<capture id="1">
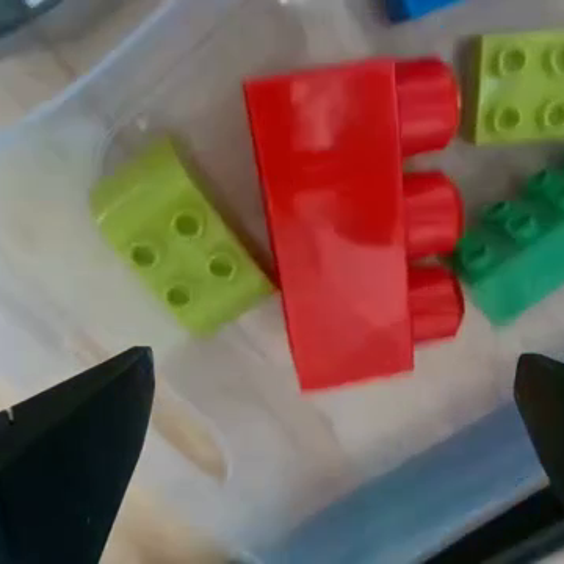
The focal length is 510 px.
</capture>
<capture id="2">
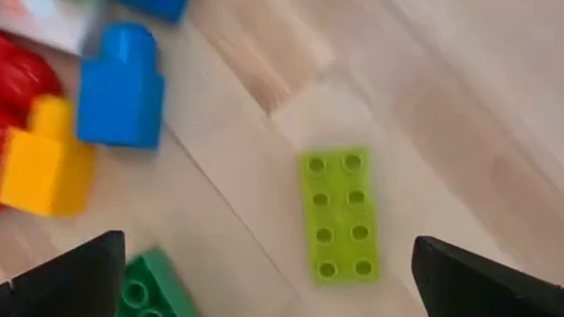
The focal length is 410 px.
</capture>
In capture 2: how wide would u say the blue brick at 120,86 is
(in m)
0.041 m.
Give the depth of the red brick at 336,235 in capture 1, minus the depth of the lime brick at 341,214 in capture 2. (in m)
-0.047 m.
